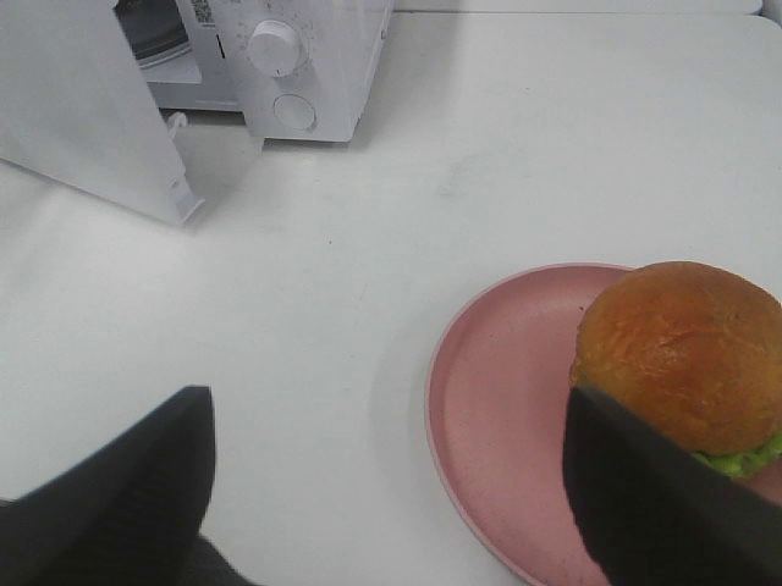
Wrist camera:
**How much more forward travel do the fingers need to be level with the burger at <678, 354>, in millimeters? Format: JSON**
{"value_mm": 148}

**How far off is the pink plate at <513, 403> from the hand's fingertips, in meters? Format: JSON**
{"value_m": 0.269}

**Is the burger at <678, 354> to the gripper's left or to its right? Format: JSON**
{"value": "right"}

